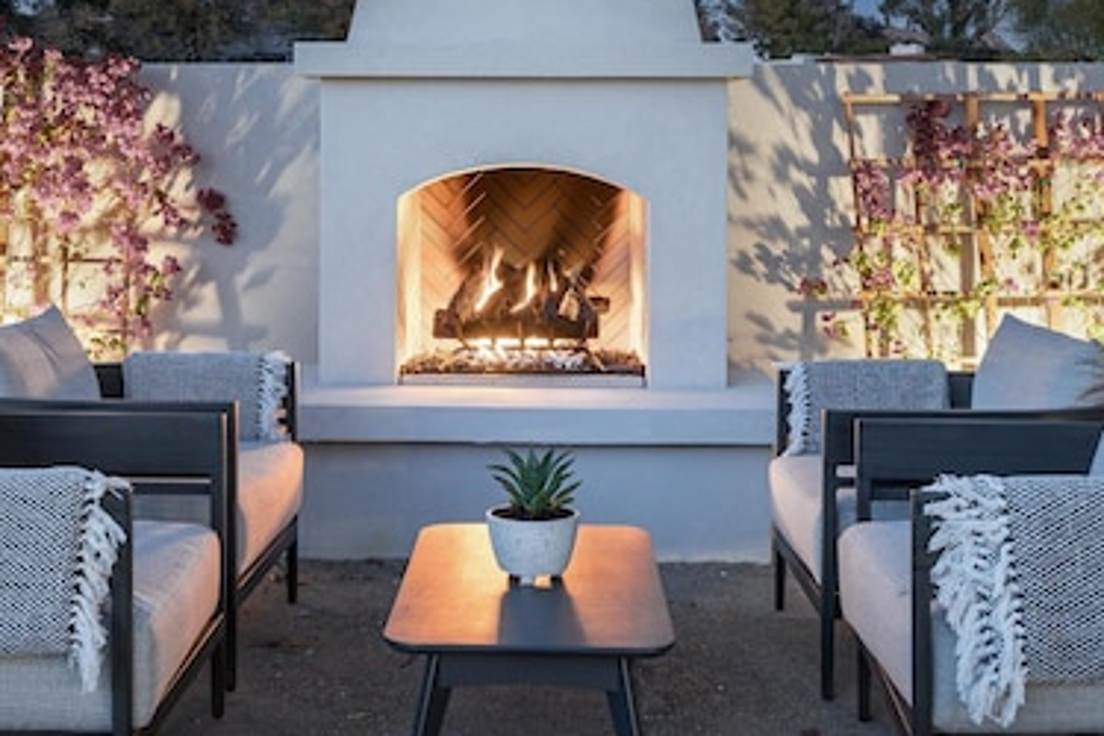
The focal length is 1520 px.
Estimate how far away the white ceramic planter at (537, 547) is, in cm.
324.6
